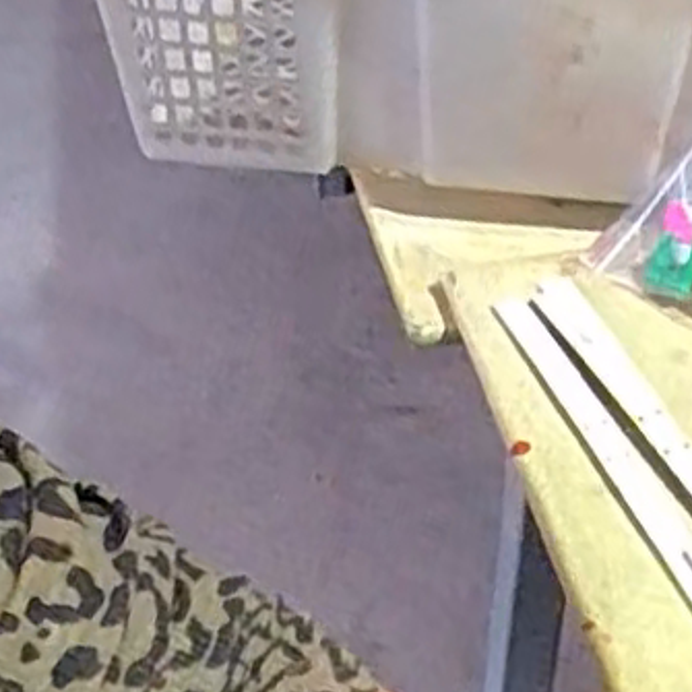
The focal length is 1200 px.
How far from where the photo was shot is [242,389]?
164.3cm

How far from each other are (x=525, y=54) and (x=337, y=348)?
1.134 metres

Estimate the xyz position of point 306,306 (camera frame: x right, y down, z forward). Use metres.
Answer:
(-0.057, -0.057, 1.737)

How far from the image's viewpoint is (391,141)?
626 millimetres

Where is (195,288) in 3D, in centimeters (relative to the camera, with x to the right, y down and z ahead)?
(-22.5, -8.6, 178.2)

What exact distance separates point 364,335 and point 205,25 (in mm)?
1113

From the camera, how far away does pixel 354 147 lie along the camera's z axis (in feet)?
2.111

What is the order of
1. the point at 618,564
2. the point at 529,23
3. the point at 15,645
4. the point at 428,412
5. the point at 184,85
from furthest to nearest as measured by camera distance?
the point at 428,412 → the point at 184,85 → the point at 529,23 → the point at 618,564 → the point at 15,645

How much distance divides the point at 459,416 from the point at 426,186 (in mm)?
859

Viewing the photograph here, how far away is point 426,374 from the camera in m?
1.558

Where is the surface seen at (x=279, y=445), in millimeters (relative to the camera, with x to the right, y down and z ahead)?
(-88, 131, 1581)

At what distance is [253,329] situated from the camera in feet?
5.629

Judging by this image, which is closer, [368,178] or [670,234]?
[670,234]

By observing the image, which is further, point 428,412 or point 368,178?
point 428,412

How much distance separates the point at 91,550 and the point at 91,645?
0.023m

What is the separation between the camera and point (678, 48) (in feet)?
1.802

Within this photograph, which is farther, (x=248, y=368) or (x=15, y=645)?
(x=248, y=368)

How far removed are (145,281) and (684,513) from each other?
1.444 metres

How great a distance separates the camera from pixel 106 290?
1856 millimetres

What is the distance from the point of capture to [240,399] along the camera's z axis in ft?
5.378

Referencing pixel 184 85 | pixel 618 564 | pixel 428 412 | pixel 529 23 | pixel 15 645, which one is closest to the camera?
pixel 15 645

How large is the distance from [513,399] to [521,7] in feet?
0.581

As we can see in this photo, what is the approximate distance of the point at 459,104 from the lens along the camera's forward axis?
59.5 cm
